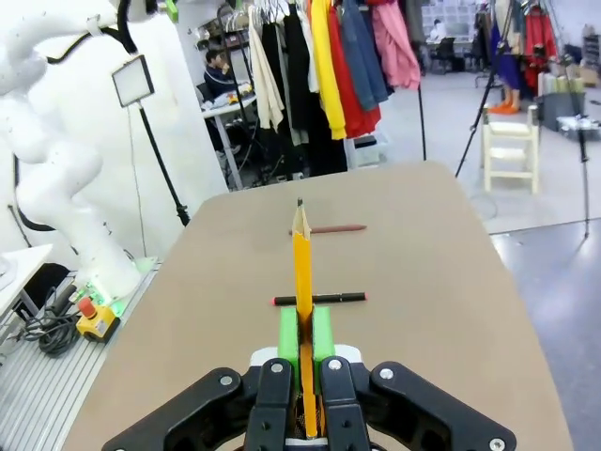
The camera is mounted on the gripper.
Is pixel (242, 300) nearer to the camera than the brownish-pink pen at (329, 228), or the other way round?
pixel (242, 300)

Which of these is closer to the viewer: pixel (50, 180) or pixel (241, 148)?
pixel (50, 180)

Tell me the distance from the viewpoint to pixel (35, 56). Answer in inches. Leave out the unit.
23.4

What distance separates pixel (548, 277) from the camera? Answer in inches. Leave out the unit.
58.1

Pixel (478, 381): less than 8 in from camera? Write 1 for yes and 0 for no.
0

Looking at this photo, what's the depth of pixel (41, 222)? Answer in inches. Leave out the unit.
24.2

